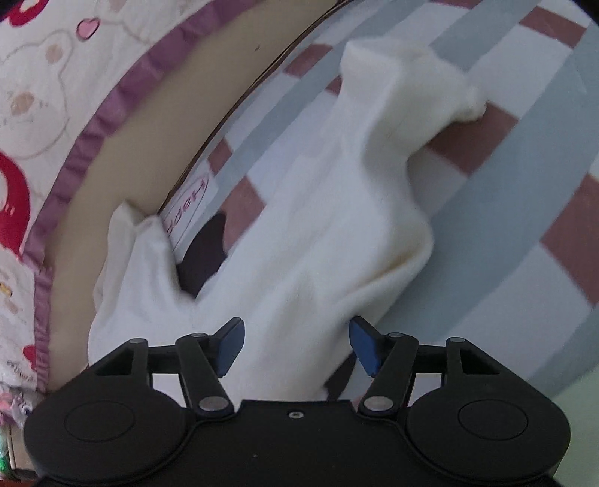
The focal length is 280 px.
camera to the checked mat near (524,180) distance pls
Use mm. Use a full sentence.
From the lens, the checked mat near (524,180) is about 122 mm away.

How far would I have to move to get from the point at (519,174) to the checked mat near (524,180) in a straight line (mm)? Use a full sentence.
The direct distance between the point at (519,174) and the checked mat near (524,180) works out to 5 mm.

Determine the distance from the point at (232,232) to the point at (529,200). Use mm. Use a full sentence.
The point at (232,232) and the point at (529,200) sit about 259 mm from each other.

For this image, determine the depth of the point at (519,174). Use mm. Use a full sentence.
In camera coordinates, the point at (519,174) has a depth of 124 mm.

What's the distance to the point at (478,427) from the camera position (mm)? Use a full sentence.
Relative to the camera, the point at (478,427) sits at a depth of 42 mm.

Is the point at (394,430) nearer to the camera than the point at (100,149), or the other way round? Use a full sentence.
Depth-wise, of the point at (100,149) and the point at (394,430), the nearer is the point at (394,430).

Depth check: is the point at (529,200) in front of the point at (232,232) from the camera's point of view? Return a boolean.
true

